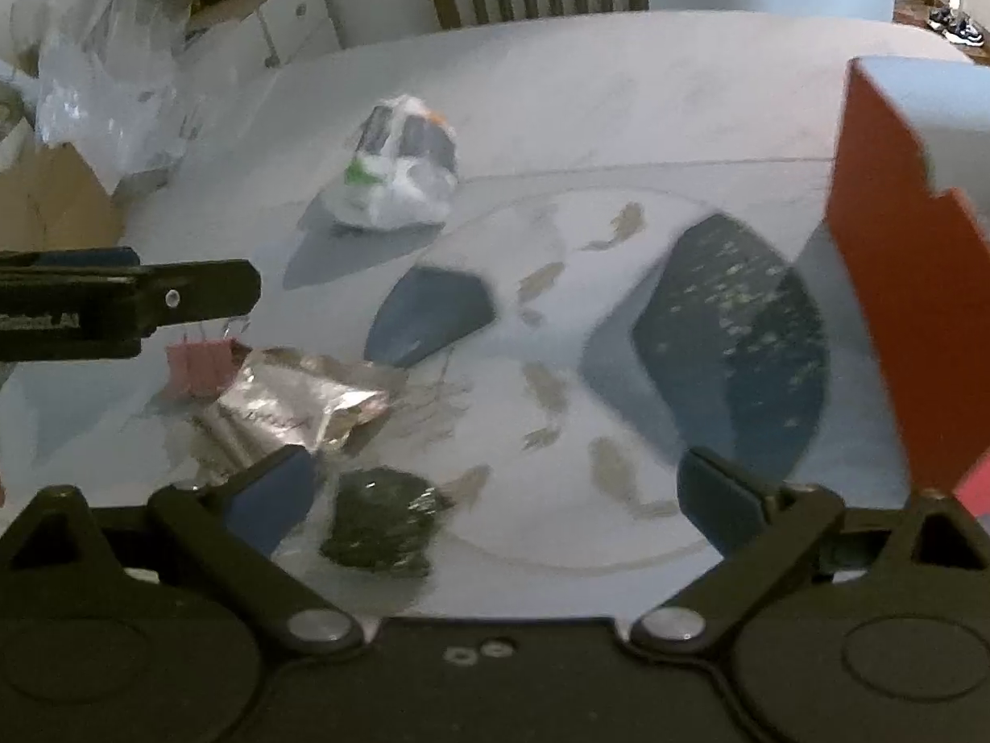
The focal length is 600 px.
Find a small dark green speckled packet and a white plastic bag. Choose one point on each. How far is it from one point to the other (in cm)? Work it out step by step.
Small dark green speckled packet: at (383, 528), depth ≈ 22.4 cm
White plastic bag: at (399, 173), depth ≈ 37.1 cm
Offset across the image ≈ 17.4 cm
Depth offset = 37.1 - 22.4 = 14.7 cm
Straight-line distance = sqrt(offset across the image^2 + depth offset^2) = sqrt(17.4^2 + 14.7^2) = 22.8 cm
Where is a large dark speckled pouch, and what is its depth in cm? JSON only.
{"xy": [738, 342], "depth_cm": 28.5}
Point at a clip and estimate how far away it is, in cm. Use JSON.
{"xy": [198, 363], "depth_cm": 32.0}
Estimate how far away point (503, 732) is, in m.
0.041
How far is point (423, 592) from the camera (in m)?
0.230
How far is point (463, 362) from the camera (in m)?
0.311
